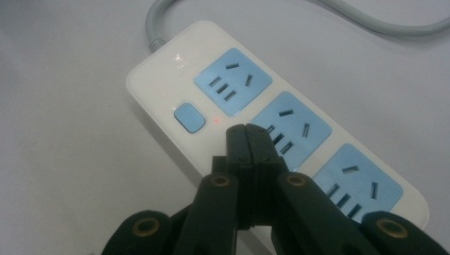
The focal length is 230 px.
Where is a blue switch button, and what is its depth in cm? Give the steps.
Location: (190, 117)
Edge pixels: (182, 125), (197, 110)
Span in pixels = √((197 − 182)² + (125 − 110)²) = 21 px
True span ≈ 1.2 cm
Depth = focal length × true span ÷ span in pixels = 230 × 1.2 ÷ 21 = 13.1 cm
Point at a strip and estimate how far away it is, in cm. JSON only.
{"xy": [185, 68], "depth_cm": 13.8}
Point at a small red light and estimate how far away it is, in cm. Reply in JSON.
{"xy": [218, 119], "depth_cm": 12.5}
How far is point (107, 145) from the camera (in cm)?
15.6
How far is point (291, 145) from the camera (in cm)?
11.8
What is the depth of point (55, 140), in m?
0.16
